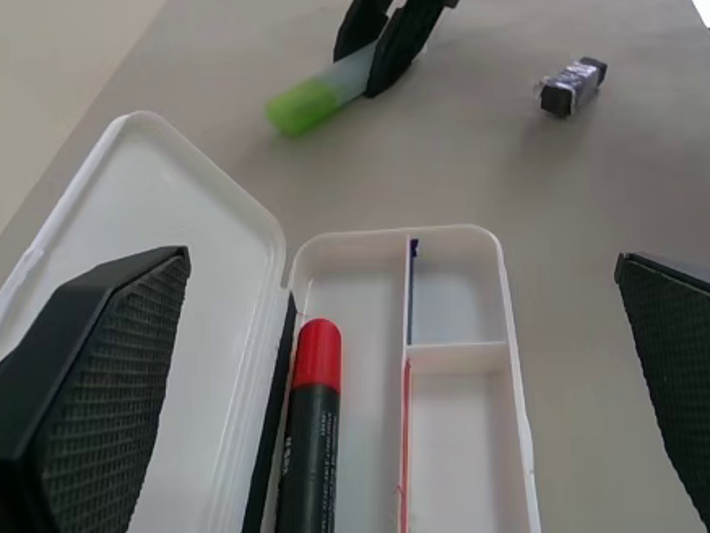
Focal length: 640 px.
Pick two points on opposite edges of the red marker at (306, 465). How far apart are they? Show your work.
Physical span ≈ 1.8 cm
Endpoints: (283, 464), (335, 467)
Span in the image = √((335 − 283)² + (467 − 464)²) = 52 px
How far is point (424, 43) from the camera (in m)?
0.391
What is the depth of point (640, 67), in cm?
37.3
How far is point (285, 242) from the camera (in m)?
0.278
